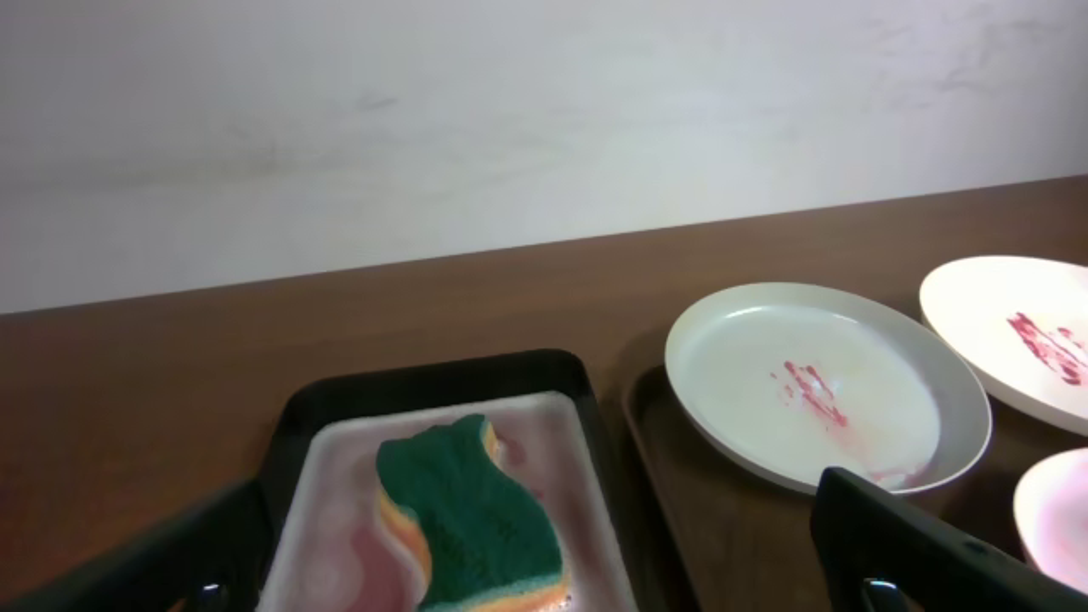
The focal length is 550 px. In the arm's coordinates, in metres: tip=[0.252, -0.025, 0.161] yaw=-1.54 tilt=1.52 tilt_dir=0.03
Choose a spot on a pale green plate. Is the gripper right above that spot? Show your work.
Pale green plate: pixel (823, 383)
Spot straight below the gripper: below the image
Offset right in the image ~ 0.175 m
Offset up in the image ~ 0.228 m
Image right, in the arm's axes = (cos(yaw), sin(yaw)) = (cos(-1.54), sin(-1.54)) = (0.031, -1.000)
Image up, in the arm's axes = (-sin(yaw), cos(yaw)) = (1.000, 0.031)
Move = offset right * image right + offset up * image up = 0.175 * (0.031, -1.000) + 0.228 * (1.000, 0.031) = (0.233, -0.168) m
New position = tip + move = (0.252, -0.025) + (0.233, -0.168) = (0.485, -0.193) m
Distance to move = sqrt(0.233**2 + (-0.168)**2) = 0.287 m
Lined up (within 0.02 m)? 0.287 >= 0.02, so no
